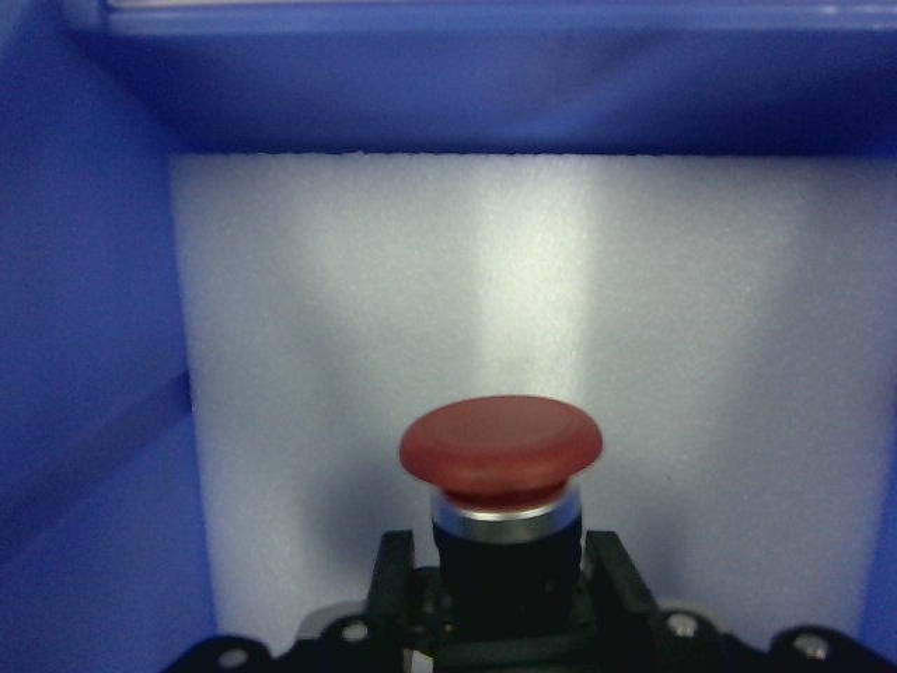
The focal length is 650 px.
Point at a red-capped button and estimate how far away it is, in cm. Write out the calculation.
Location: (506, 449)
Endpoints: (400, 450), (600, 450)
Span in pixels = 600 - 400 = 200 px
Actual span ≈ 4.2 cm
Distance = focal length * actual span / span in pixels = 650 * 4.2 / 200 = 13.7 cm
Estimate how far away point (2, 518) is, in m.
0.110
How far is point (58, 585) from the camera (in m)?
0.125
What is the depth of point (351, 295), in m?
0.166
